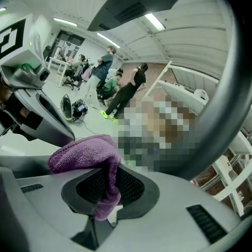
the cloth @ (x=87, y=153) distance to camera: 7.7 cm
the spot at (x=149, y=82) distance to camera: 228.3 cm
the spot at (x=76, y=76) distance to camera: 178.8 cm
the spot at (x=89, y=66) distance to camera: 184.5 cm
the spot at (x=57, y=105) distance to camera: 104.9 cm
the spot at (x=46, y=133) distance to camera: 5.9 cm
